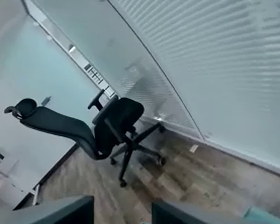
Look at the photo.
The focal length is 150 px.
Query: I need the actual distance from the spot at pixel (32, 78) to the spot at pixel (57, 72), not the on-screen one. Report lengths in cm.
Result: 41.0
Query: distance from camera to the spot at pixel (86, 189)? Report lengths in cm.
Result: 144.1
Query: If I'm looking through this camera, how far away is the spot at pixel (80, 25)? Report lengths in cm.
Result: 106.2
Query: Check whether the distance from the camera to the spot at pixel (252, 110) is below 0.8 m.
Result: yes
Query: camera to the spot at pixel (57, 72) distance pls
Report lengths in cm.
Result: 225.1
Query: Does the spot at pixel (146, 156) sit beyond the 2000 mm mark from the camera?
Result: no
